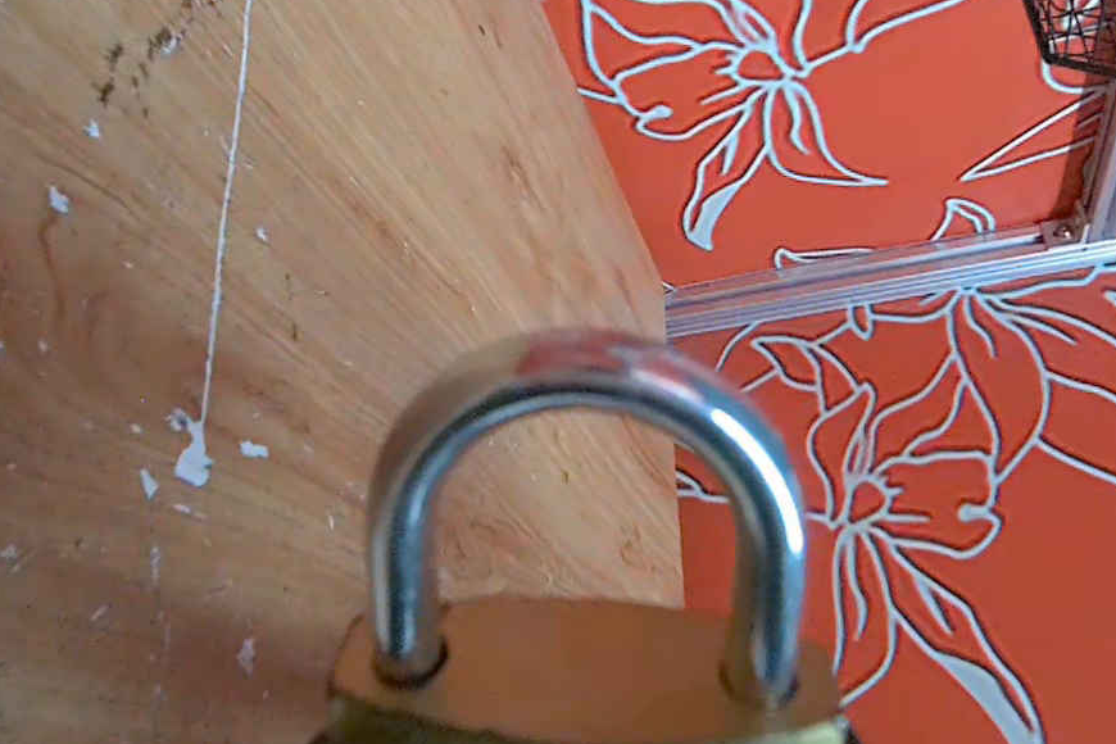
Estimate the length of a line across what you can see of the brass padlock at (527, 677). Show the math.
Physical size ≈ 4.7 cm
Edges: (343, 647), (845, 730)
Apparent size = √((845 - 343)² + (730 - 647)²) = 509 px
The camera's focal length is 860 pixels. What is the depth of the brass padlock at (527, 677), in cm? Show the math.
Distance = focal length × physical size / apparent size = 860 × 4.7 / 509 = 7.9 cm
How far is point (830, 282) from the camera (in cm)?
83.9
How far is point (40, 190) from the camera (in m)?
0.163
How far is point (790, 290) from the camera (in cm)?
84.9
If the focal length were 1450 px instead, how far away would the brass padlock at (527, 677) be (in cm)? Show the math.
Distance = focal length × physical size / apparent size = 1450 × 4.7 / 509 = 13.4 cm
